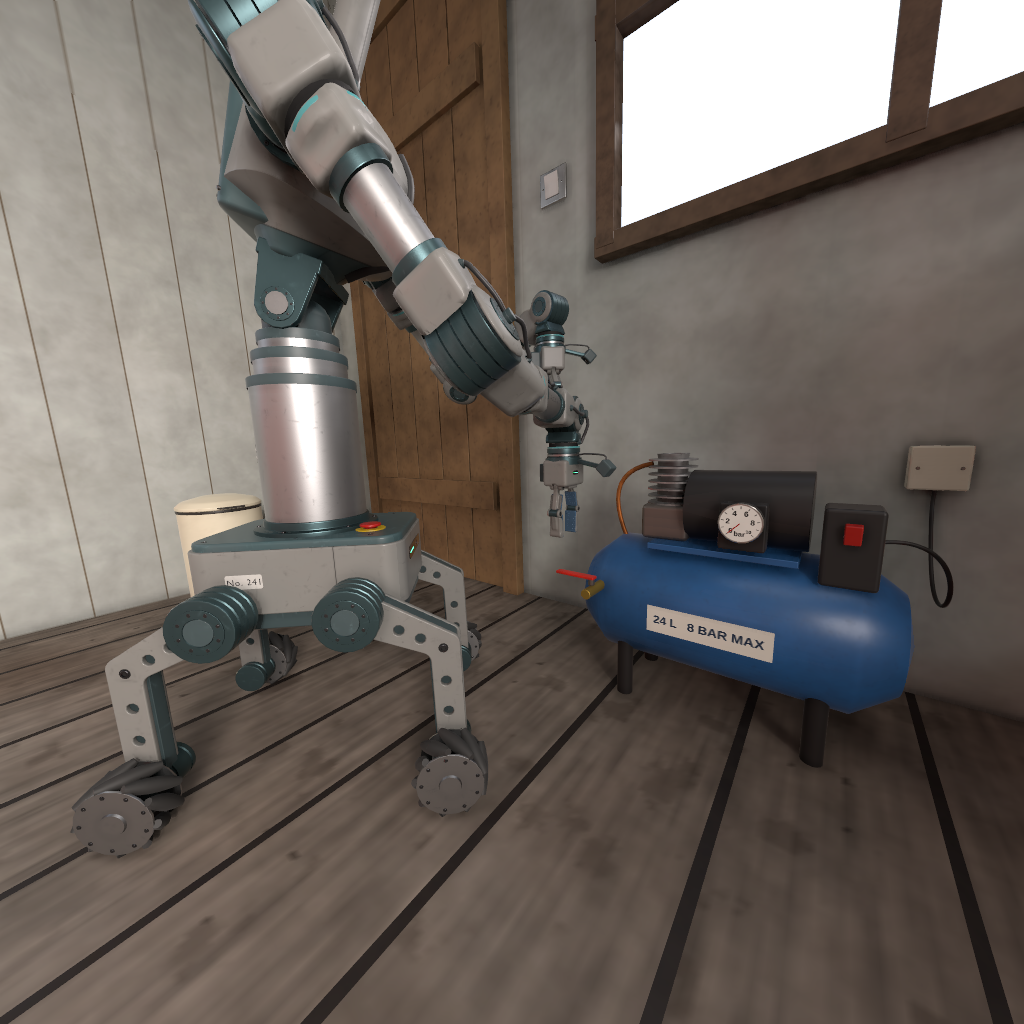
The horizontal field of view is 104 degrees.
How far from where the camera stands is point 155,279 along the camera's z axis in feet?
4.54

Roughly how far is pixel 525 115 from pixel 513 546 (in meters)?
1.29

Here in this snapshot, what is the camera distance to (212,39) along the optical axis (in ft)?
1.17

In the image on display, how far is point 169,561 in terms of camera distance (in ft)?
4.83

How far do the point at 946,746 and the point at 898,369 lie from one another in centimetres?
67.2

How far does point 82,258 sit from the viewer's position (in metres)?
1.25

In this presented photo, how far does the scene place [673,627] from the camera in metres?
0.71

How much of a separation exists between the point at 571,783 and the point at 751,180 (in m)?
1.19

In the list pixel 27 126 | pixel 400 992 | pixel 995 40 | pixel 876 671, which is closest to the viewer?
pixel 400 992

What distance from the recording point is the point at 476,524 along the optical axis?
58.64 inches

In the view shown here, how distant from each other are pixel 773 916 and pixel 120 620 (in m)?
1.80

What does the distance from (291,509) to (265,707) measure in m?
0.50

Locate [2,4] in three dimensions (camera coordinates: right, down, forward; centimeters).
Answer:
(-141.6, -141.1, 109.7)

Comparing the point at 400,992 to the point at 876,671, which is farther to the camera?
the point at 876,671

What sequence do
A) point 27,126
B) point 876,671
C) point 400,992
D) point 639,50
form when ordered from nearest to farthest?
point 400,992
point 876,671
point 639,50
point 27,126

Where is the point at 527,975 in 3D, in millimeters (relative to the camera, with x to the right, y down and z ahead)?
(16, 468, 398)

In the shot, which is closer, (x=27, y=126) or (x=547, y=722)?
(x=547, y=722)

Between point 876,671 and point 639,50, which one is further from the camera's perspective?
point 639,50

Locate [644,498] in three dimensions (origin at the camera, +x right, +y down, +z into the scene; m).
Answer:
(0.367, -0.037, 1.094)

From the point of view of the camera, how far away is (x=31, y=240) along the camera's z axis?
116.8 cm

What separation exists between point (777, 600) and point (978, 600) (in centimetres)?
45.4

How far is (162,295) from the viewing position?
1400 millimetres

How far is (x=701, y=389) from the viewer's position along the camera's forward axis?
37.92 inches
